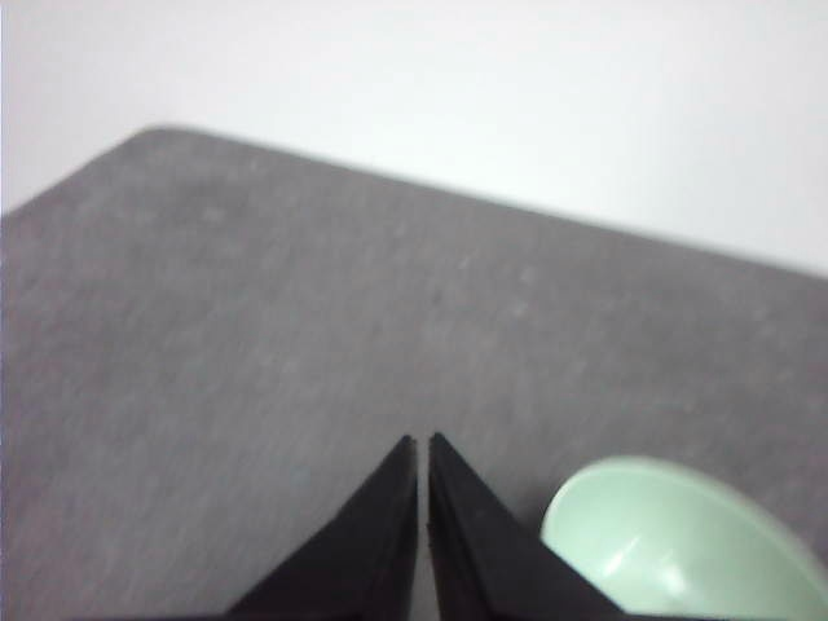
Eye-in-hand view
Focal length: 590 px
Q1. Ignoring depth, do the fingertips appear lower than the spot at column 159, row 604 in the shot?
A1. No.

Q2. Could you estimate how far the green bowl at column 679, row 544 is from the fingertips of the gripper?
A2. 23.8 centimetres.

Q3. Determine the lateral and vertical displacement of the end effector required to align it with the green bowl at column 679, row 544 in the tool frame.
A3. 13.0 centimetres to the right; 14.6 centimetres down.

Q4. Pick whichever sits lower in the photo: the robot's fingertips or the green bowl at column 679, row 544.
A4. The green bowl at column 679, row 544.

